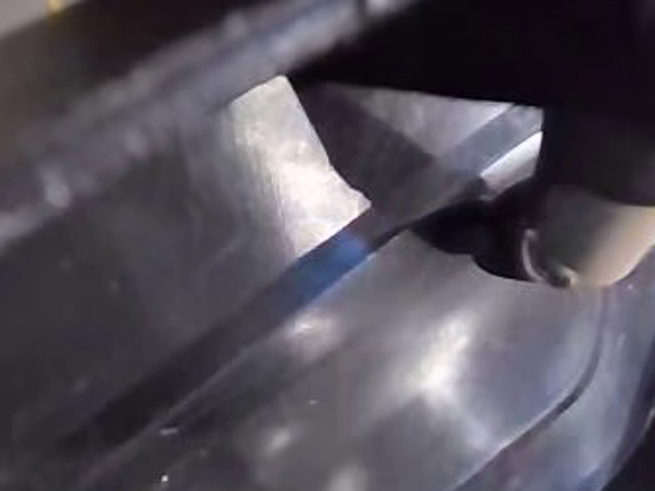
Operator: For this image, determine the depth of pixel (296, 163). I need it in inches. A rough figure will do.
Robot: The camera sees pixel (296, 163) at a depth of 3 inches.
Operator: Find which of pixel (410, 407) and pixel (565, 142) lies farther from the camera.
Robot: Looking at pixel (410, 407) and pixel (565, 142), the one further back is pixel (410, 407).
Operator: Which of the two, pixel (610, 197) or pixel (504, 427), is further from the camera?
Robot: Of pixel (610, 197) and pixel (504, 427), the more remote from the camera is pixel (504, 427).
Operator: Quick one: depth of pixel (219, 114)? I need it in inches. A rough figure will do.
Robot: The distance from the camera to pixel (219, 114) is 3 inches.
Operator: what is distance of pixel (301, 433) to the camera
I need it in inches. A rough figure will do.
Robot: The range from the camera to pixel (301, 433) is 4 inches.
